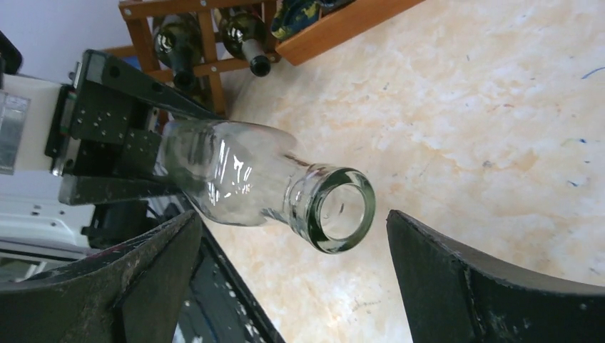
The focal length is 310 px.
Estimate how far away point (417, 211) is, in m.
0.293
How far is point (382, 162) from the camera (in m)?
0.338
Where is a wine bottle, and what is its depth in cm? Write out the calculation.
Pixel: (177, 33)
Edges: (156, 55), (202, 50)
Span in the image = √((202 - 156)² + (55 - 50)²) = 46 px
Actual span ≈ 6.7 cm
Depth = focal length × actual span / span in the image = 310 × 6.7 / 46 = 45.2 cm
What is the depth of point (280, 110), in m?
0.501
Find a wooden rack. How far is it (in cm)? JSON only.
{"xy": [133, 16], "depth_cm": 43.3}
